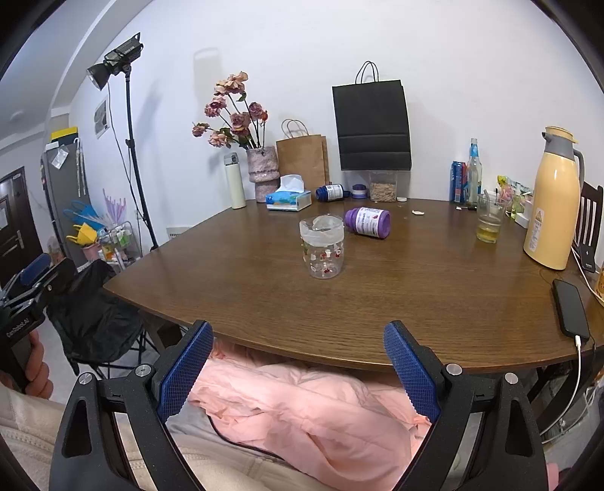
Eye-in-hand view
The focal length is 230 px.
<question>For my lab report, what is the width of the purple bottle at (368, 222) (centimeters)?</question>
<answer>6.4</answer>
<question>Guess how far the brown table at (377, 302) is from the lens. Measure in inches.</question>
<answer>12.4</answer>
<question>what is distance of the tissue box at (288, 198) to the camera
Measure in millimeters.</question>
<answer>770</answer>
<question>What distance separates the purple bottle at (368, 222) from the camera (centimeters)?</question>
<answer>49.2</answer>
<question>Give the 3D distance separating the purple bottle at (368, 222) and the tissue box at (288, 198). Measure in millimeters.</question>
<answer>357</answer>
